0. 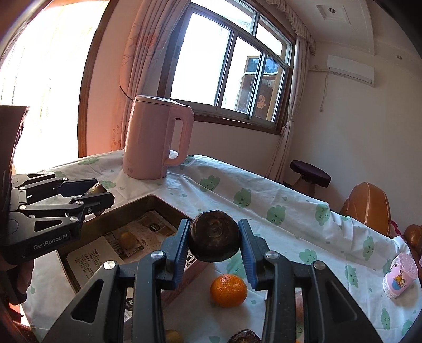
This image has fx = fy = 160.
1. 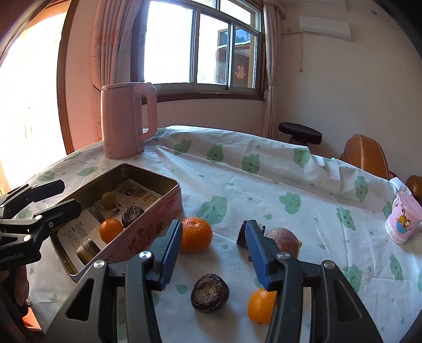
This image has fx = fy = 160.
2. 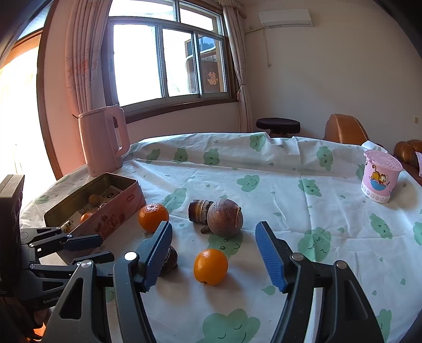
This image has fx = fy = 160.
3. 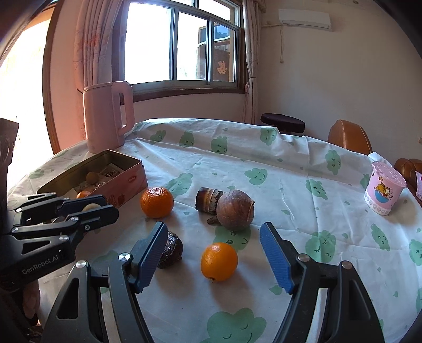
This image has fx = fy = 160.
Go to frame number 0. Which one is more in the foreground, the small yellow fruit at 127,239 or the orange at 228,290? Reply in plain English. the orange
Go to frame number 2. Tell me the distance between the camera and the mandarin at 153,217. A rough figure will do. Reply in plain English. The camera is 21 centimeters from the mandarin at 153,217.
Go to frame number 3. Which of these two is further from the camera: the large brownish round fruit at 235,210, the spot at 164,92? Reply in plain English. It would be the spot at 164,92.
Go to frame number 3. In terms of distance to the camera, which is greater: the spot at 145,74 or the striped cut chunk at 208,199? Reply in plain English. The spot at 145,74, I'd say.
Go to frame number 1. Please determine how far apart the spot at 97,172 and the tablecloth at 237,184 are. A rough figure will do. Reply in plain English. I'd say 35 centimeters.
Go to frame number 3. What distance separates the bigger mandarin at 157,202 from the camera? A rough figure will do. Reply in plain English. It's roughly 19 centimeters from the lens.
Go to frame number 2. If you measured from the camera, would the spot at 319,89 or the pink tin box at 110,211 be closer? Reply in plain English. The pink tin box at 110,211 is closer to the camera.
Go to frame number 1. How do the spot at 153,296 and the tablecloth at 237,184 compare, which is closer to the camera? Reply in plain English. The spot at 153,296 is nearer the lens.
